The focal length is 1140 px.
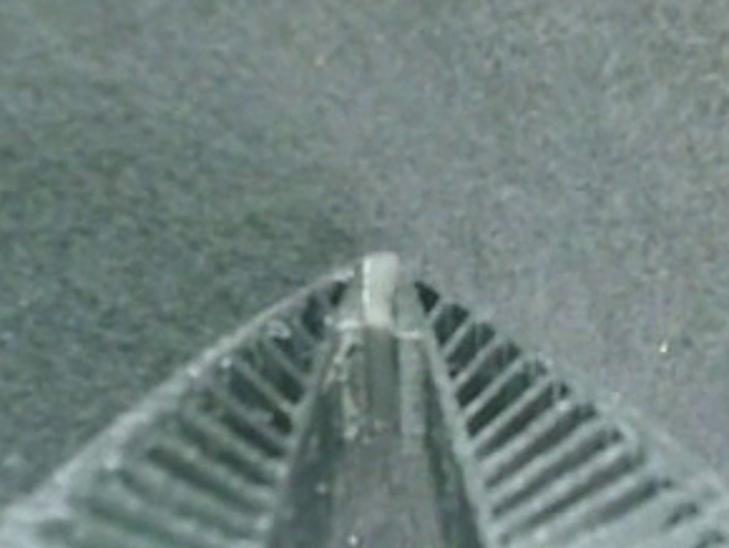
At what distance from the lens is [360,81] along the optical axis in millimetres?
126

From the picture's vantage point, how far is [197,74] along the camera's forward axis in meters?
0.127

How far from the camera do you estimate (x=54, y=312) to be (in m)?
0.132

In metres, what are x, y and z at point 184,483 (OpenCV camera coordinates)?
(-0.014, 0.016, 0.094)

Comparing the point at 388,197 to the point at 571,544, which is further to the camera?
the point at 388,197

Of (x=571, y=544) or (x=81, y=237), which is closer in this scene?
(x=571, y=544)

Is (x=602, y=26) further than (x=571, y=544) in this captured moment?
Yes

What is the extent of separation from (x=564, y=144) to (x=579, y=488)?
0.048 m

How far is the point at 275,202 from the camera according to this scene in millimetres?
129

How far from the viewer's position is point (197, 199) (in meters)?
0.129

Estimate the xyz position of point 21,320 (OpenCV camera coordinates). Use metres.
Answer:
(-0.037, 0.005, 0.132)

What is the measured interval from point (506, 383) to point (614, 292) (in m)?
0.030

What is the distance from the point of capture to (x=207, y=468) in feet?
0.315

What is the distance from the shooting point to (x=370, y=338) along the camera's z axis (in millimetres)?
120

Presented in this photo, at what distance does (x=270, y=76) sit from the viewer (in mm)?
126

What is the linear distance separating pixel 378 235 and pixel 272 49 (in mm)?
24

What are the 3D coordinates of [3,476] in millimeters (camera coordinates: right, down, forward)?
(-39, 22, 135)

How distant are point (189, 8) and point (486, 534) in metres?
0.067

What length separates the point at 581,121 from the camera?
0.127m

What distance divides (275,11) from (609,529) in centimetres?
6.7
